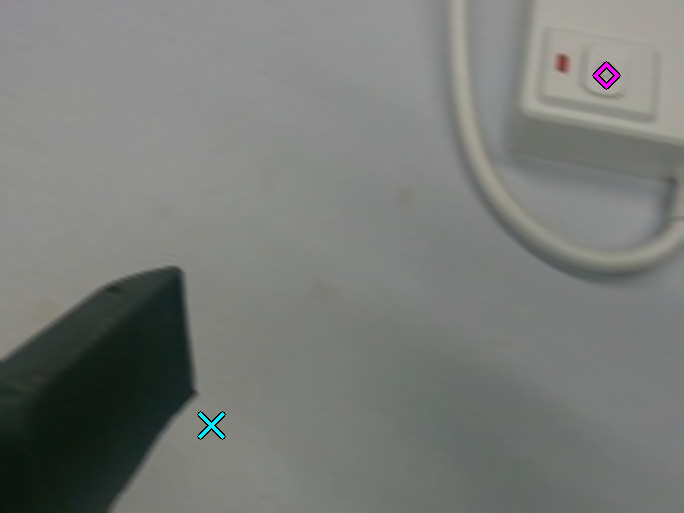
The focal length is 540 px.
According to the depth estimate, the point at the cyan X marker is 0.166 m from the camera.
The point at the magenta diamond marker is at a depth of 0.160 m.
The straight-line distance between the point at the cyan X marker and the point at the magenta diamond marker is 0.163 m.
